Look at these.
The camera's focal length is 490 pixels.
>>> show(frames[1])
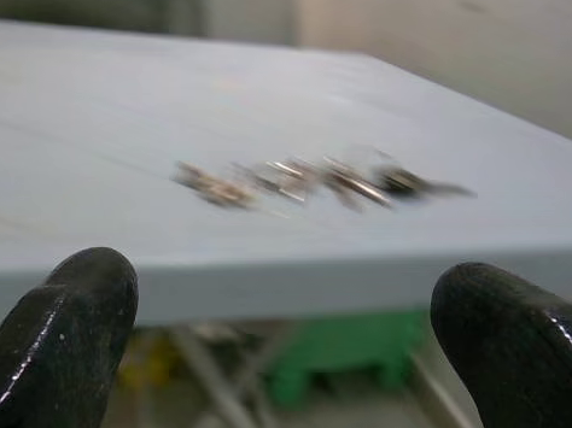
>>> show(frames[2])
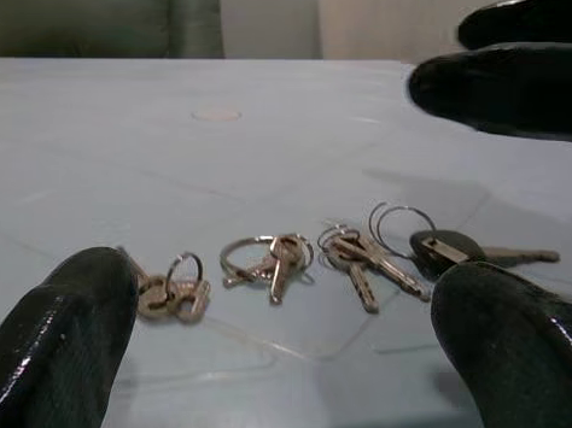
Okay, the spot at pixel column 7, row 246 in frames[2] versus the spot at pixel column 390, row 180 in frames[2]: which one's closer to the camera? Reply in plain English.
The spot at pixel column 7, row 246 in frames[2], I think.
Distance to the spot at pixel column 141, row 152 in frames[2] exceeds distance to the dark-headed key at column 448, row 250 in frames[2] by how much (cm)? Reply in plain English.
It's 14.7 cm deeper.
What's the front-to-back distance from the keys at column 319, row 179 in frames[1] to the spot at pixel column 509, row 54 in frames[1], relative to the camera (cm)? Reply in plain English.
Close to 53.7 cm.
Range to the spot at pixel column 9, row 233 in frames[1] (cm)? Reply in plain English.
Around 27.4 cm.
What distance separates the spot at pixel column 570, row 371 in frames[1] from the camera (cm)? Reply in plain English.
About 6.6 cm from the camera.
